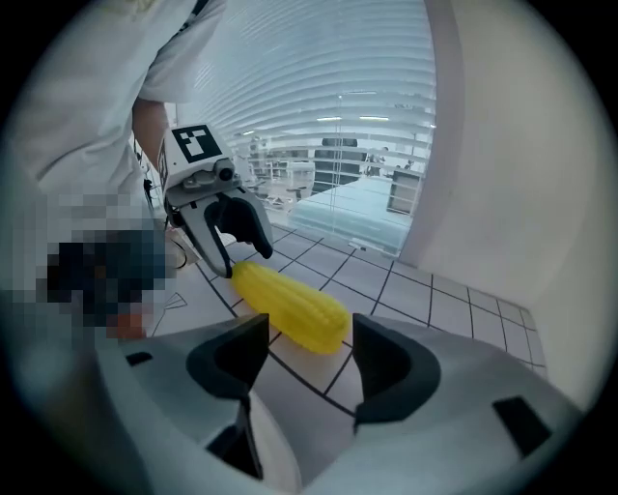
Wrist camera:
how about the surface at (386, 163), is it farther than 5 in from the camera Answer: Yes.
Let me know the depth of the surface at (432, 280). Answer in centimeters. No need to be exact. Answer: ~18 cm.
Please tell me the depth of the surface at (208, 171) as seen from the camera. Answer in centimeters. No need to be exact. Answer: ~15 cm.
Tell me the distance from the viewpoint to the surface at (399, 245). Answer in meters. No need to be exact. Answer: ~0.24 m.
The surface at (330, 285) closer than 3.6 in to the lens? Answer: No.
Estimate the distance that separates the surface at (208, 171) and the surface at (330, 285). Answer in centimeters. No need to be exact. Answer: ~22 cm.
